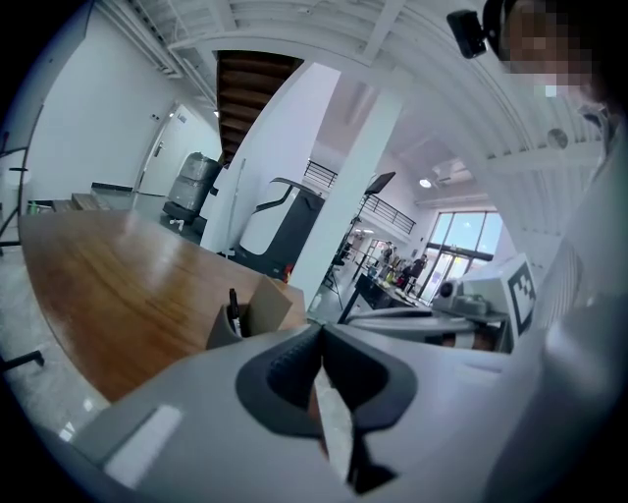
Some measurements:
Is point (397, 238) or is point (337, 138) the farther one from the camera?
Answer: point (397, 238)
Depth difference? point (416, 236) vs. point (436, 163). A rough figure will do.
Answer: about 2.2 m
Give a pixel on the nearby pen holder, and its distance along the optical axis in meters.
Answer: (262, 308), 0.2 m
